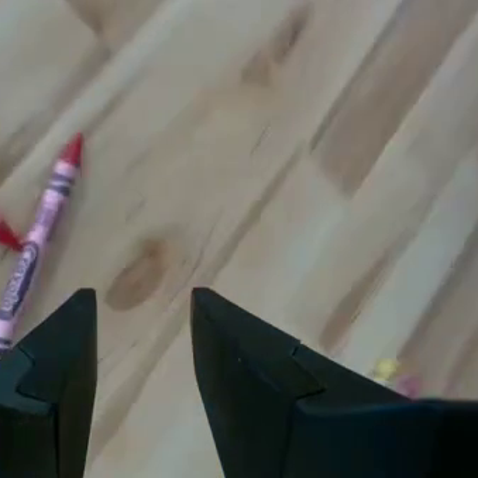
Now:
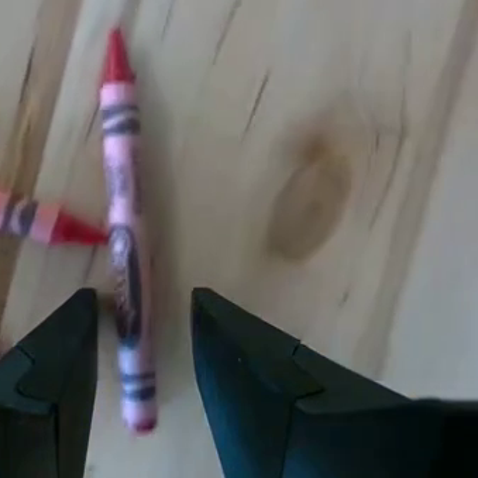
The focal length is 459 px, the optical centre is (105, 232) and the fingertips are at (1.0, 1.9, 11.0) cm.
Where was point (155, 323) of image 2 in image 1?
[25, 311]
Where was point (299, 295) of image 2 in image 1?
[110, 333]
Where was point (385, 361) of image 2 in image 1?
[139, 394]
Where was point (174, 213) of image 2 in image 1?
[64, 251]
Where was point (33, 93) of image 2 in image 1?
[18, 143]
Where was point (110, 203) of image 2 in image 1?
[32, 228]
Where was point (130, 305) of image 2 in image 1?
[17, 294]
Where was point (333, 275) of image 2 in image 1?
[133, 328]
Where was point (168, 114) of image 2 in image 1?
[86, 195]
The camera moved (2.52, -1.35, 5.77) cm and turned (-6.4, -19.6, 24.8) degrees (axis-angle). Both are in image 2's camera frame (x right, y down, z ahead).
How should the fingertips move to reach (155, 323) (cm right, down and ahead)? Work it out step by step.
Same point in image 1: (25, 311)
Lens distortion: small
With the camera's turn undone = (25, 311) rotated by (6.4, 19.6, -24.8) degrees = (208, 253)
Shift in y = 253 - 323 = -70 px
Pixels from centre = 253 - 232 = 21 px
Depth = (focal length * move down - pixels from centre * move ahead) / shift = (459 * (-1.35) - 21 * 5.77) / (-70) = (-619.65 - 121.17) / (-70) = -740.82 / (-70) = 10.6 cm
Right of the camera = (x - centre x) * depth / focal length = (155 - 105) * 10.6 / 459 = 1.2 cm
Down from the camera = (y - centre y) * depth / focal length = (323 - 232) * 10.6 / 459 = 2.1 cm
Offset = (right, down, depth) - fingertips = (1.2, 2.1, 10.6) - (1.0, 1.9, 11.0) = (0.2, 0.2, -0.4) cm
Between the fingers? yes
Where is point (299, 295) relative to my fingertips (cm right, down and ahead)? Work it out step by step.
Same point in image 1: (110, 333)
Lens distortion: small
With the camera's turn undone = (110, 333) rotated by (6.4, 19.6, -24.8) degrees = (302, 240)
Shift in y = 240 - 295 = -55 px
Pixels from centre = 240 - 232 = 8 px
Depth = (focal length * move down - pixels from centre * move ahead) / shift = (459 * (-1.35) - 8 * 5.77) / (-55) = (-619.65 - 46.16) / (-55) = -665.81 / (-55) = 12.1 cm
Right of the camera = (x - centre x) * depth / focal length = (299 - 105) * 12.1 / 459 = 5.1 cm
Down from the camera = (y - centre y) * depth / focal length = (295 - 232) * 12.1 / 459 = 1.7 cm
Offset = (right, down, depth) - fingertips = (5.1, 1.7, 12.1) - (1.0, 1.9, 11.0) = (4.1, -0.2, 1.1) cm
Between the fingers? maybe
